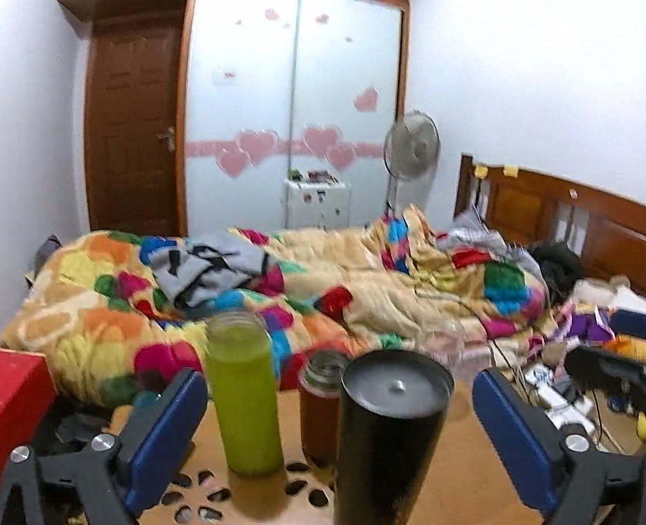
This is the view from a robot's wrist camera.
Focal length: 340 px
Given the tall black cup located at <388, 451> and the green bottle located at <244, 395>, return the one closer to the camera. The tall black cup.
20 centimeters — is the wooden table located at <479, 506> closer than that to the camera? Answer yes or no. No.
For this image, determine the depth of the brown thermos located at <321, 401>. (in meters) 0.309 meters.
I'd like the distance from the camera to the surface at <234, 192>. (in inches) 86.5 inches.
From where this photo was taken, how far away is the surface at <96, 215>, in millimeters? 2409 millimeters.
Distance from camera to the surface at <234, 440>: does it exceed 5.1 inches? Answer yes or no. Yes.
